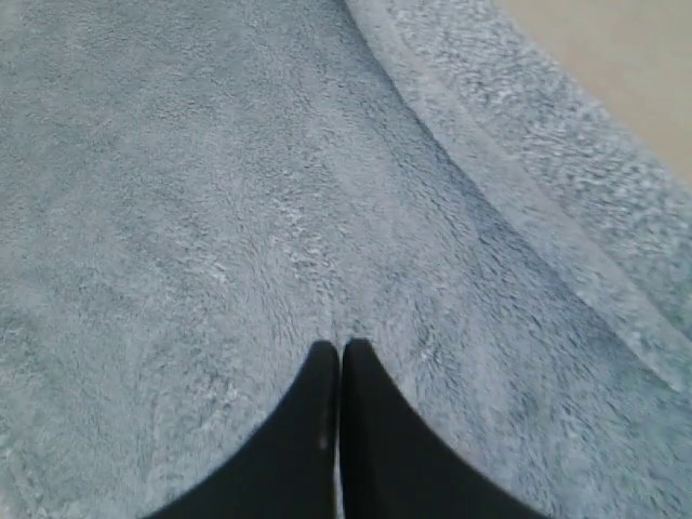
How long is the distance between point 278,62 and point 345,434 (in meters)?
0.179

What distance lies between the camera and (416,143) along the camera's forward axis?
0.209 m

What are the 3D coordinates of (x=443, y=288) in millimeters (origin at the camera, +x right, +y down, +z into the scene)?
(36, 19, 194)

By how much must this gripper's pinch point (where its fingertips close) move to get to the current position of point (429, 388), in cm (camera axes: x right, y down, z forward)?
(3.1, 2.2, 6.6)

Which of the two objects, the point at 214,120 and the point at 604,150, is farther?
the point at 214,120

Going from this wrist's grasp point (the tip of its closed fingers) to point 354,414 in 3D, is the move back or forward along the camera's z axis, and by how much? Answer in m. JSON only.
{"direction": "back", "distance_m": 0.033}

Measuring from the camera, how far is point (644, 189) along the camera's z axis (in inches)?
7.26

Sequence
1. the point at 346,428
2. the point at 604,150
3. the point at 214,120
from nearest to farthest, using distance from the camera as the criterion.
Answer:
the point at 346,428
the point at 604,150
the point at 214,120

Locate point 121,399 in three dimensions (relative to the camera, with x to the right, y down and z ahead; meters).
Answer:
(-0.089, 0.066, 0.215)

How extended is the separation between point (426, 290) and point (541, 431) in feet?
0.196

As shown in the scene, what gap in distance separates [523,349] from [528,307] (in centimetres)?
1.5

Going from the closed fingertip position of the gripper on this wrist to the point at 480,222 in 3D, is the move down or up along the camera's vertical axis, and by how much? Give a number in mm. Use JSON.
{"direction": "up", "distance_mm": 37}

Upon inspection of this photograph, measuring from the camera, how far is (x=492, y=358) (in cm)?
18.7

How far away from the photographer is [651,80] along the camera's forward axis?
0.193 metres

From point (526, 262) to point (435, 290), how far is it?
34 mm

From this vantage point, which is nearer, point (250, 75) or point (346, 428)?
point (346, 428)

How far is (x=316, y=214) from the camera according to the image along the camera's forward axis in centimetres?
20.8

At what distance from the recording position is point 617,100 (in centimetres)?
19.5

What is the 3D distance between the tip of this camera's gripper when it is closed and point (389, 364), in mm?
73

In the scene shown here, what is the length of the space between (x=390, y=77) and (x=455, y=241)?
73mm

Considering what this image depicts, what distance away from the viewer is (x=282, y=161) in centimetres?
21.8

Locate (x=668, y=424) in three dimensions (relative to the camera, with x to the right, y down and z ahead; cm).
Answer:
(10.5, 6.1, 17.4)

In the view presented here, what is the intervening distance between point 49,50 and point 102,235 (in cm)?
10.8

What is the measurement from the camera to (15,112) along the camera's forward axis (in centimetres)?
26.8

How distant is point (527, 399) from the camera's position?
183 millimetres

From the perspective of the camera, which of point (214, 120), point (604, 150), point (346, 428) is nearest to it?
point (346, 428)

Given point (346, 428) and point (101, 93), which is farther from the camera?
point (101, 93)
